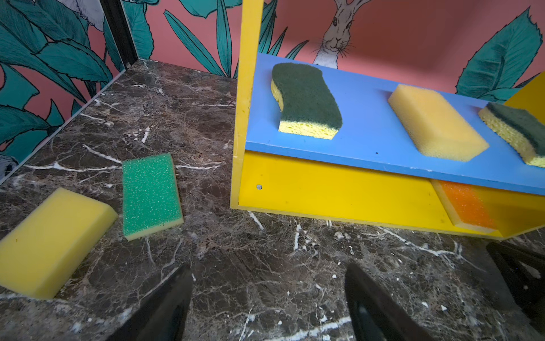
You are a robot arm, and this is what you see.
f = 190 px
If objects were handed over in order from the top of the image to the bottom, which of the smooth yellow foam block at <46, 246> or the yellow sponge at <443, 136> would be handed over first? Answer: The yellow sponge
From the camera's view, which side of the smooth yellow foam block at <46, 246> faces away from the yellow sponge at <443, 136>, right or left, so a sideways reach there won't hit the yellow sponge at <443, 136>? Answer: Left
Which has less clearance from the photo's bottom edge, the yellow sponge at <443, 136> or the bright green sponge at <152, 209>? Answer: The bright green sponge
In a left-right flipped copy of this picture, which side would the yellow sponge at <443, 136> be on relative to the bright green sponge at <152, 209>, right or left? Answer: Left
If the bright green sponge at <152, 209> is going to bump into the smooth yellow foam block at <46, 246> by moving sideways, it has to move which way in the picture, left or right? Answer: Left
